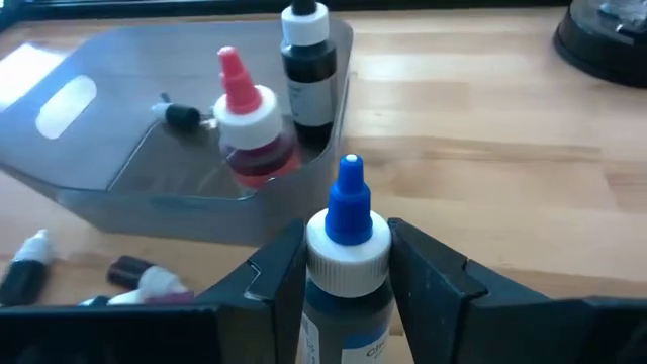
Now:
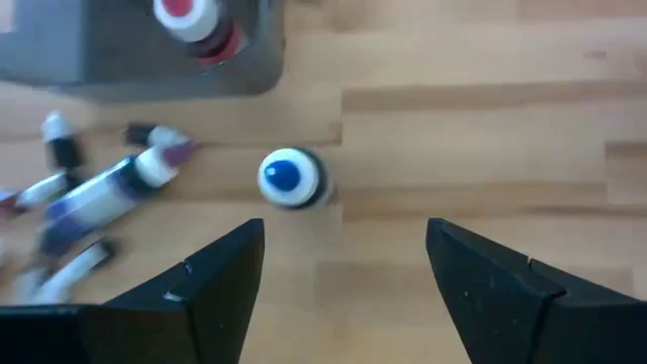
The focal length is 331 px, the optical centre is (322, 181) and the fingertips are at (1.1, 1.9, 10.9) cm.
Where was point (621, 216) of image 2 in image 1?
out of view
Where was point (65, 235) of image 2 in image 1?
out of view
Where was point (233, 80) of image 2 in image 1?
[270, 210]
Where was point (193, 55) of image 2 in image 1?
[235, 170]
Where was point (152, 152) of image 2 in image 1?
[137, 294]
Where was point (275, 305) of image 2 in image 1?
out of view
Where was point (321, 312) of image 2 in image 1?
out of view
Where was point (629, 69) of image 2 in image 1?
out of view
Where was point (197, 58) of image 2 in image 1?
[239, 176]
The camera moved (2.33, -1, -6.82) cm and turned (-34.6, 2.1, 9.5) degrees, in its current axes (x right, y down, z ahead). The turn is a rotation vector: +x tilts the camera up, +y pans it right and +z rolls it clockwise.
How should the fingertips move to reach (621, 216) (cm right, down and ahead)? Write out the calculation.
In image 1: out of view, so can't triangulate
Depth by eye: about 22.6 cm
Right of the camera: about 20.7 cm
Down from the camera: about 2.5 cm
From the fingertips = (right, down, depth) - fingertips = (20.7, 2.5, 22.6) - (1.1, 1.9, 10.9) = (19.6, 0.6, 11.7) cm
Would closing now pinch that exact spot? no
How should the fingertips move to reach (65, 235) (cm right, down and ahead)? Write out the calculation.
In image 1: out of view, so can't triangulate
Depth by eye: about 25.9 cm
Right of the camera: about -20.5 cm
Down from the camera: about 4.3 cm
From the fingertips = (right, down, depth) - fingertips = (-20.5, 4.3, 25.9) - (1.1, 1.9, 10.9) = (-21.6, 2.4, 15.0) cm
Would closing now pinch that exact spot? no
